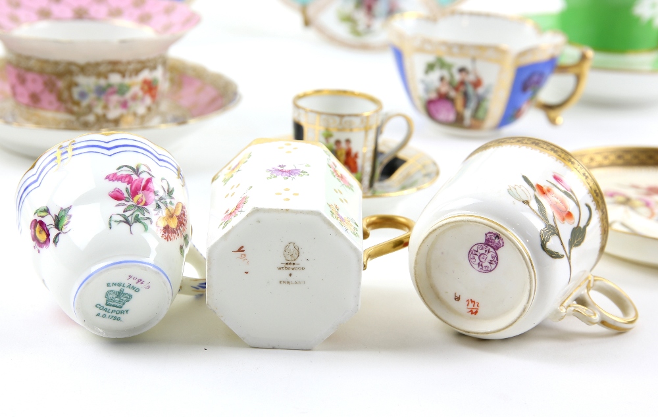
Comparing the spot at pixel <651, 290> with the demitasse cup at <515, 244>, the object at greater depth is the spot at pixel <651, 290>.
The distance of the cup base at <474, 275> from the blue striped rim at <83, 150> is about 0.147 m.
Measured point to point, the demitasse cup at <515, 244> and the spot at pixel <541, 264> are 0.012 m apart.
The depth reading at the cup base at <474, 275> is 0.402 m.
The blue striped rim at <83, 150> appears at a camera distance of 0.396 m.
